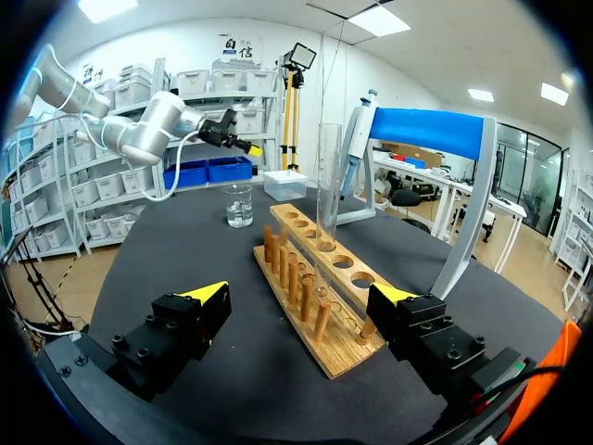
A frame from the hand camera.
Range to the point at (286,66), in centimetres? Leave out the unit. 134.6
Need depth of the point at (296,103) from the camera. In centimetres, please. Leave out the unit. 185.6
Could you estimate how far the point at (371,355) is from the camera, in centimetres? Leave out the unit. 15.3
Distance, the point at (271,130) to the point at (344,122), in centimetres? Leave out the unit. 123.7
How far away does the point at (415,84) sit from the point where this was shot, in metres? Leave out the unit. 3.058
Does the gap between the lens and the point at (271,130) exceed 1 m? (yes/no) yes
